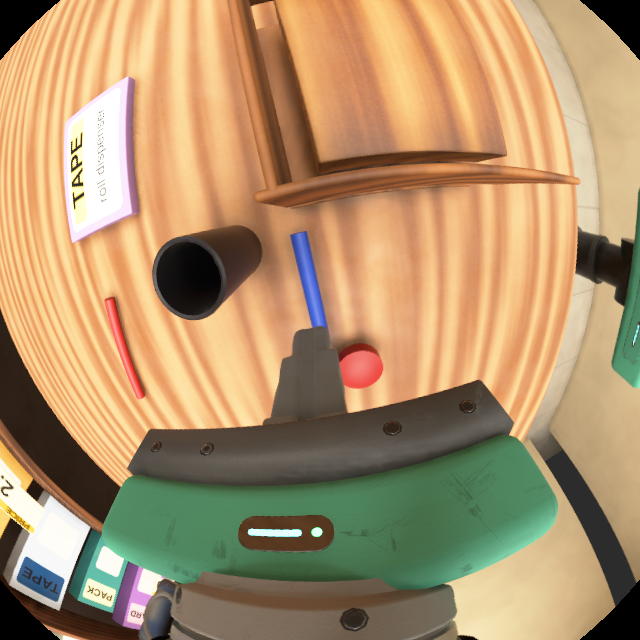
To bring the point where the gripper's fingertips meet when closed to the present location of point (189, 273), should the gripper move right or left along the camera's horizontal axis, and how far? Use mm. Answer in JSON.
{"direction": "left", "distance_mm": 89}

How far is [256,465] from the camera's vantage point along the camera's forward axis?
2.04 inches

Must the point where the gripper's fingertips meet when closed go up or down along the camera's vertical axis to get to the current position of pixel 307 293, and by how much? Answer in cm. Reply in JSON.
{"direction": "up", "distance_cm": 3.5}

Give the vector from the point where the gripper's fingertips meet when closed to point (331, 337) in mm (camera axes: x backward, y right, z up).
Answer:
(-85, 15, -3)

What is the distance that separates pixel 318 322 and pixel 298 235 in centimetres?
7.6

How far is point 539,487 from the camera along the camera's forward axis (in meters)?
0.03

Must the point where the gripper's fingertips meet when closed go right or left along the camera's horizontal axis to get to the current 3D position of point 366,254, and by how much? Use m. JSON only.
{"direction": "right", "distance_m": 0.044}

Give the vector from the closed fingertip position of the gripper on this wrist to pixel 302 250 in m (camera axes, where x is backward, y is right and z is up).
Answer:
(-0.037, -0.010, 0.068)

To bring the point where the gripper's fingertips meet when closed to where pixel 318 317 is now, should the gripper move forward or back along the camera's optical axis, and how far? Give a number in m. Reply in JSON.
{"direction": "forward", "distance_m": 0.061}

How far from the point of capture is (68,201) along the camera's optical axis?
0.494ft

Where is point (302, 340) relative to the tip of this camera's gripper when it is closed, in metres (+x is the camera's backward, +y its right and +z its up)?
(0.018, -0.006, 0.002)

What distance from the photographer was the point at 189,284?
154mm

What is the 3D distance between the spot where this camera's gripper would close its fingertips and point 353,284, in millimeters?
84

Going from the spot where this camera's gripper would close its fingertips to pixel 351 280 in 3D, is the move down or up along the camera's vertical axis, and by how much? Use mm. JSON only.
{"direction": "up", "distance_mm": 48}

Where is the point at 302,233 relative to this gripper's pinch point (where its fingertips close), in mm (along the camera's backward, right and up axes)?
(-32, -10, 80)

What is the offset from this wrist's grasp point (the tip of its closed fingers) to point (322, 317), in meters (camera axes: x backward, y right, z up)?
(-0.063, 0.006, 0.016)

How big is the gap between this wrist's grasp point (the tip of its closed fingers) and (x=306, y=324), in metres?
0.08

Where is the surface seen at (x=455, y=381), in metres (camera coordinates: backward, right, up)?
(-0.265, 0.165, -0.075)
